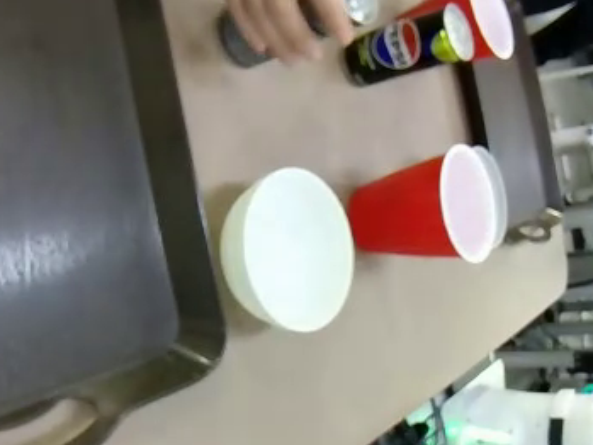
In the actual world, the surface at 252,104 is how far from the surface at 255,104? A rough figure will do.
5 mm
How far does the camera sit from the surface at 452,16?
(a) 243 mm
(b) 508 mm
b
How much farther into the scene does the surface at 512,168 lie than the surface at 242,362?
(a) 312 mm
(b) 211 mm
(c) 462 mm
c
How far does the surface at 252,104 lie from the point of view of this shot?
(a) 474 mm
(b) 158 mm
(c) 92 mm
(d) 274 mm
a
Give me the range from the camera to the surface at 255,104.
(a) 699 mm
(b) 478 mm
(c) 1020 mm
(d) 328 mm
b
